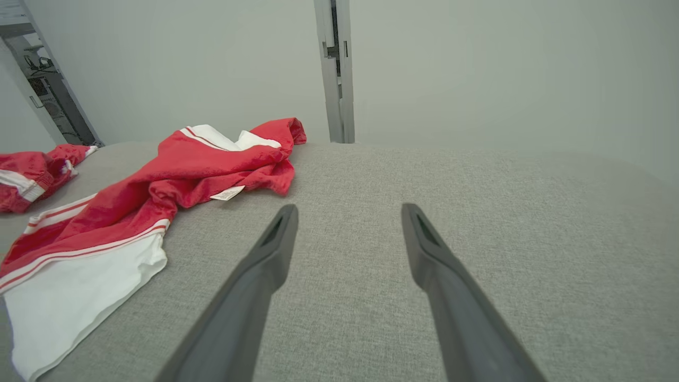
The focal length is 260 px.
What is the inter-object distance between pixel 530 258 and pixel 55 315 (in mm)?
408

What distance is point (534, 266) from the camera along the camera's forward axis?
215 millimetres

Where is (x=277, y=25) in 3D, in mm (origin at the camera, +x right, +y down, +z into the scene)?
(-155, -408, 643)

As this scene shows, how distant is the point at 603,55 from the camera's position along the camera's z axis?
523 mm

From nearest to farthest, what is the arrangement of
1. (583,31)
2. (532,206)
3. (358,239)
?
(358,239), (532,206), (583,31)

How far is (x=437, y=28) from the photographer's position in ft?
1.868

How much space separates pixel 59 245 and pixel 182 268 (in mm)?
149

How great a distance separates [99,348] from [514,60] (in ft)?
2.613

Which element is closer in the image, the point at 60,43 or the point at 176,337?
the point at 176,337

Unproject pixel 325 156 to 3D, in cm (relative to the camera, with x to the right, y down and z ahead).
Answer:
(-2.2, -5.2, 40.9)

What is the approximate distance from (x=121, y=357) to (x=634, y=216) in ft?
1.589

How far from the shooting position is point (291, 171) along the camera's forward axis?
0.349 m

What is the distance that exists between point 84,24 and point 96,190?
0.759 m

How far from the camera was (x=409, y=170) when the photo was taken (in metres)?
0.356

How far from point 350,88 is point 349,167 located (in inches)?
15.50

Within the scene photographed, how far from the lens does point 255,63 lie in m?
0.709

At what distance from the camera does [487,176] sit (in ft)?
1.092

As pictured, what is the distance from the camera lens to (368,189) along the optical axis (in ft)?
1.046

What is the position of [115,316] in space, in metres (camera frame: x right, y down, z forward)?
(-0.185, 0.104, 0.207)

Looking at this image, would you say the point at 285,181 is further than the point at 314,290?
Yes

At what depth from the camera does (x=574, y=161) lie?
1.192 ft

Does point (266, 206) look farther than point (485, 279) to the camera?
Yes

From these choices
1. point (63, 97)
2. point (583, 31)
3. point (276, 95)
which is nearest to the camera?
point (583, 31)
